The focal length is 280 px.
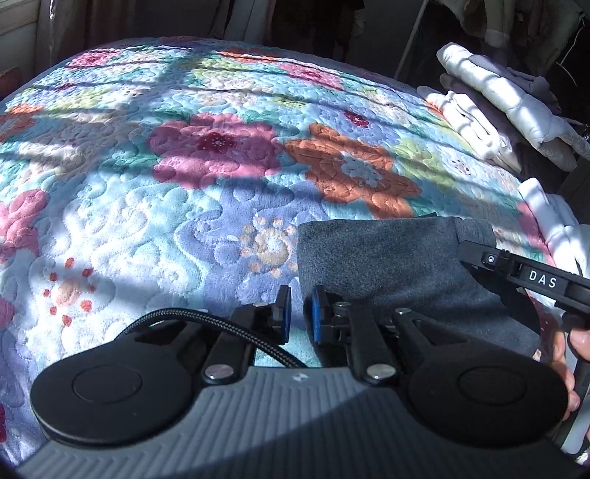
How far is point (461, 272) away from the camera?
19.7cm

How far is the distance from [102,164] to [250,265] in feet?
0.641

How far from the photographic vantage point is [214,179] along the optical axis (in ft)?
0.817

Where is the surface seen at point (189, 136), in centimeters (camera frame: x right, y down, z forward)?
(-12.8, -10.7, 29.3)

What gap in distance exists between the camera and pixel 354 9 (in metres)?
0.812

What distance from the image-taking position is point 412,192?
0.324 m

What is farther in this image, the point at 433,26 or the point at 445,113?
the point at 433,26

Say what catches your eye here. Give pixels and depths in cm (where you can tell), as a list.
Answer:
- braided cloth-sheathed cable (191,318)
- quilted floral bedspread (184,110): 33.3 cm
- grey garment (398,265): 18.8 cm

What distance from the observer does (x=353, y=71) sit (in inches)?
27.63

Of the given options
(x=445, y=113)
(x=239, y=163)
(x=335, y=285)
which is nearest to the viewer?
(x=335, y=285)

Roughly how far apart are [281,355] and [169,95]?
0.422 metres

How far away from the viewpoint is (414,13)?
2.864ft

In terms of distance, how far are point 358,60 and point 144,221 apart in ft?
3.894

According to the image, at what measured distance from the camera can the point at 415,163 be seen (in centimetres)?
37.8

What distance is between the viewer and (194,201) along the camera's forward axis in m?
0.227

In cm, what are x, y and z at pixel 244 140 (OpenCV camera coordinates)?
(-6.3, -10.2, 30.5)

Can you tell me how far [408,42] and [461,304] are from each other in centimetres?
126.6

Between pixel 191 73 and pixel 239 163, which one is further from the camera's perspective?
pixel 191 73
